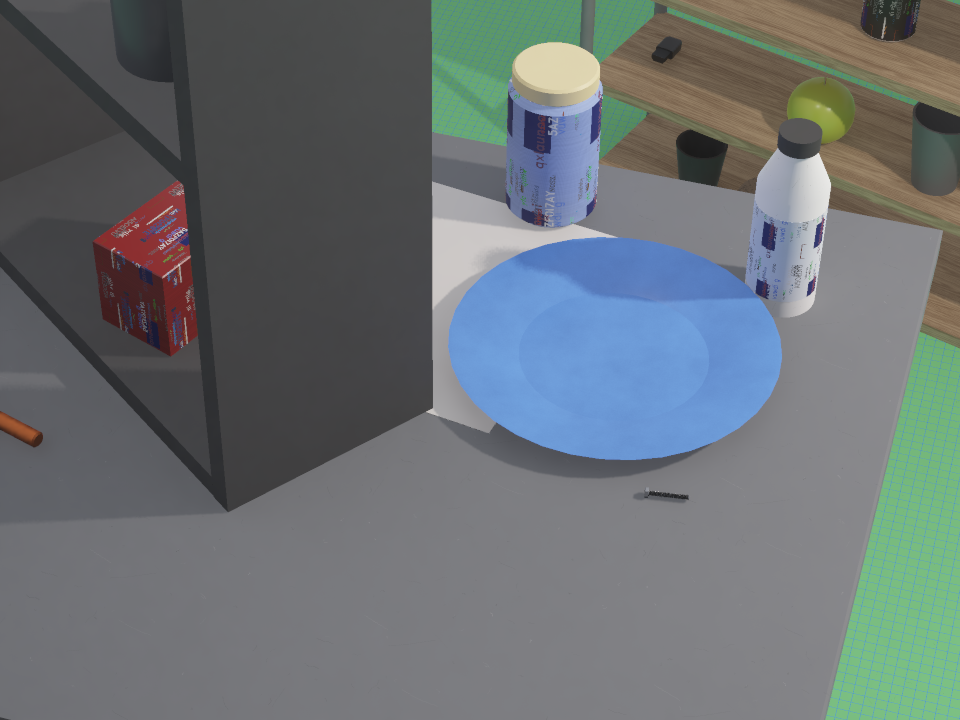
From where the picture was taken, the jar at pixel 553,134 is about 1.66 m away.
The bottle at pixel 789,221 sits 1.60 m from the camera.
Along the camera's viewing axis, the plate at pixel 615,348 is 1.62 m out.
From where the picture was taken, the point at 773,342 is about 1.61 m away.
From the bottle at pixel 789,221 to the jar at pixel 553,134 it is 0.19 m.
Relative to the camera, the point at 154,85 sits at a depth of 1.38 m.
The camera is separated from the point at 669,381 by 1.60 m.
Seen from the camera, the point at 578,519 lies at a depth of 1.50 m.
